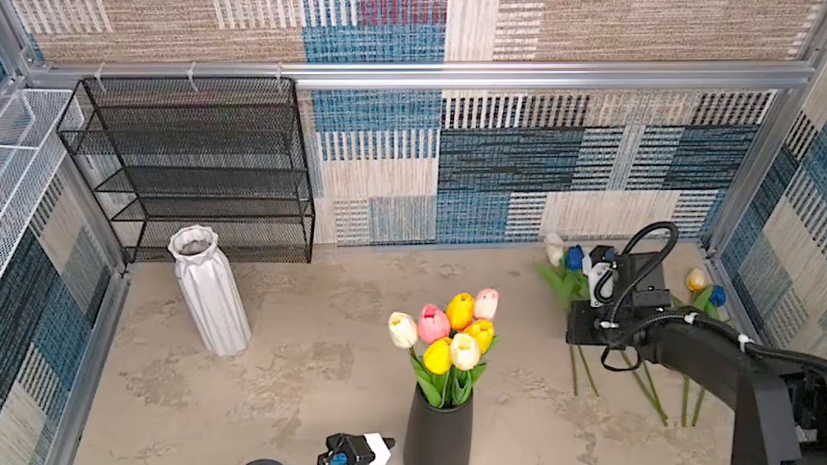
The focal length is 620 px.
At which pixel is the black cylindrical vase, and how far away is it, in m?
(445, 435), 0.886 m
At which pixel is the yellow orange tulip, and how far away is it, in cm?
(460, 306), 72.2 cm
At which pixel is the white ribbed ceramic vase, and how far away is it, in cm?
(233, 333), 104.3 cm
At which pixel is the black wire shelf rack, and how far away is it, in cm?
(248, 187), 117.3 cm
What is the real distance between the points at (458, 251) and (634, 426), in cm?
49.4
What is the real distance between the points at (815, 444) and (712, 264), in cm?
79.8
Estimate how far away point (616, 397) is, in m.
1.023
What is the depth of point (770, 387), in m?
0.534
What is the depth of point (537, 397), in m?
1.028
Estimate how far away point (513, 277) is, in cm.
120.1
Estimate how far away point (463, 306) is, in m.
0.722
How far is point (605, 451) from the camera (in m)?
0.965
